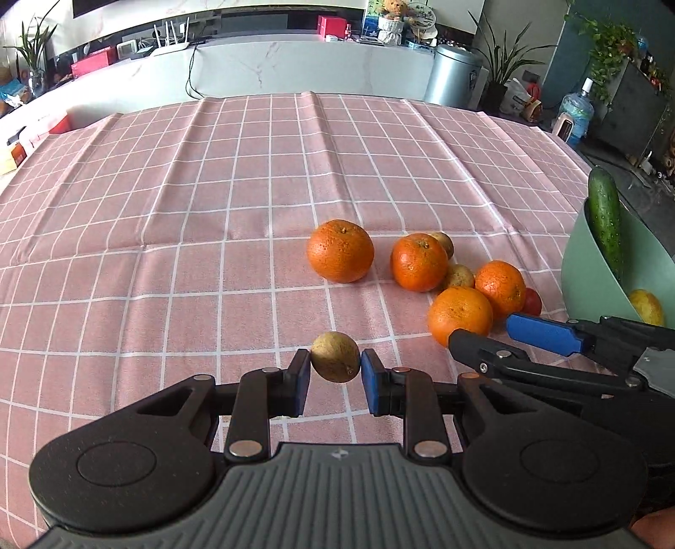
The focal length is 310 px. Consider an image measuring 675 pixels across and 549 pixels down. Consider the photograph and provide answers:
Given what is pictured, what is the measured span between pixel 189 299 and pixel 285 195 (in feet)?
0.446

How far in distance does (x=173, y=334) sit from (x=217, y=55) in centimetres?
158.5

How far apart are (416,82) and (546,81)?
133.0 centimetres

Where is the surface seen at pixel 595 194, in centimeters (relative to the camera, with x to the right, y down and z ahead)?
(23.8, -8.2, 21.2)

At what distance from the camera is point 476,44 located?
148.7cm

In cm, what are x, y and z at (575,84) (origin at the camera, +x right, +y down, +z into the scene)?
(201.5, -168.3, 169.9)

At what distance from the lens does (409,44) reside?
4.577 feet

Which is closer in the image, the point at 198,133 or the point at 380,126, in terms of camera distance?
the point at 198,133

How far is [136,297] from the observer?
0.668ft

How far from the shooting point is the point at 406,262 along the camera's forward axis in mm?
218

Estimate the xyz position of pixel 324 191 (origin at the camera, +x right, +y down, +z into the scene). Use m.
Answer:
(-0.014, -0.088, 0.296)

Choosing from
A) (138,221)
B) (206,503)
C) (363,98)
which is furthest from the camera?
(363,98)

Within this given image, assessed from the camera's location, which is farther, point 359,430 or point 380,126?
point 380,126

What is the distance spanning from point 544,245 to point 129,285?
406 mm

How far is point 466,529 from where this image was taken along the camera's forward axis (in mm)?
37

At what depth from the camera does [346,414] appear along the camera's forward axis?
6.98 inches

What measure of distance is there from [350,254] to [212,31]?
1.838m

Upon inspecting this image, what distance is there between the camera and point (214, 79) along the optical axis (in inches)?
49.71

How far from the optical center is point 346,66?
1370mm

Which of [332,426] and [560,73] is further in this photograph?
[560,73]

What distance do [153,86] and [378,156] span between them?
5.100ft

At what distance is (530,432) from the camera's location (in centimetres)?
5.8

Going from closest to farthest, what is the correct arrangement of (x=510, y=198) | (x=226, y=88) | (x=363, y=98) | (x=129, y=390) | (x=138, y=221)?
(x=129, y=390)
(x=138, y=221)
(x=510, y=198)
(x=363, y=98)
(x=226, y=88)
